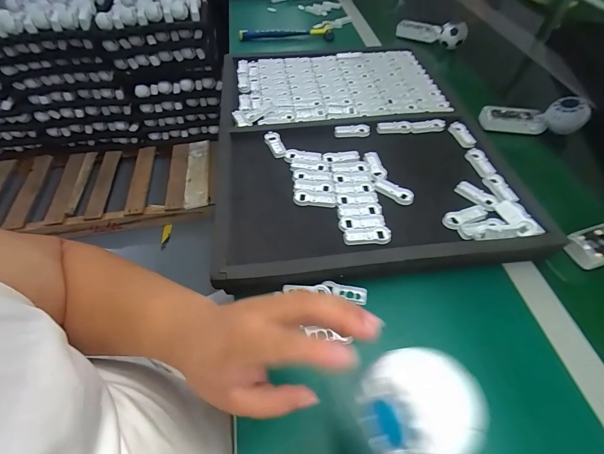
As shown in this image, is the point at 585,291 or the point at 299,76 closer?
the point at 585,291

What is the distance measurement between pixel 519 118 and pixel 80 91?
1554mm

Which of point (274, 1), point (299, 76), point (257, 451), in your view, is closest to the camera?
point (257, 451)

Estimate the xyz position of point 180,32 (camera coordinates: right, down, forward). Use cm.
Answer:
(-48.4, -77.0, 127.0)

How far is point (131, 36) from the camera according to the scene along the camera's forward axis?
48.05 inches

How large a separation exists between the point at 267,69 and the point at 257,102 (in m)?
0.13

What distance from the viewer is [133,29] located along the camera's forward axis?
1.22 meters

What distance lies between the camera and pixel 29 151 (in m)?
1.43

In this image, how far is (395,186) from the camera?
1.469ft

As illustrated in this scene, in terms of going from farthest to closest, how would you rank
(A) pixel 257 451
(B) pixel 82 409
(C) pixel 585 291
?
(C) pixel 585 291 > (A) pixel 257 451 > (B) pixel 82 409

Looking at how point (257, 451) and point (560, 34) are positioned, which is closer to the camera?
point (257, 451)

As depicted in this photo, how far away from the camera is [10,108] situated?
131.2cm

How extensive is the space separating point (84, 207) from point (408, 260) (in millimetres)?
1549

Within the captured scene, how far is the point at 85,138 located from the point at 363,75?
52.55 inches

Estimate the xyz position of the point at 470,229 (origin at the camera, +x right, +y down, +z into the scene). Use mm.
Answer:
(211, 3, 401)

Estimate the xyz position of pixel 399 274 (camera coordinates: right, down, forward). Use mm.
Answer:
(120, 58, 392)

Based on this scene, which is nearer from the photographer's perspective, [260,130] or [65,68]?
[260,130]

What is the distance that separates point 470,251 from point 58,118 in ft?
5.45

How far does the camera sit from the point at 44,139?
1.42 meters

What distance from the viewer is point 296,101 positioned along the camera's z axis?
58.2cm

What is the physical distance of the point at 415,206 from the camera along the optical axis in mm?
442

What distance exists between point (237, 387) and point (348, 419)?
0.17m

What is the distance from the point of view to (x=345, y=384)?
34.5 centimetres
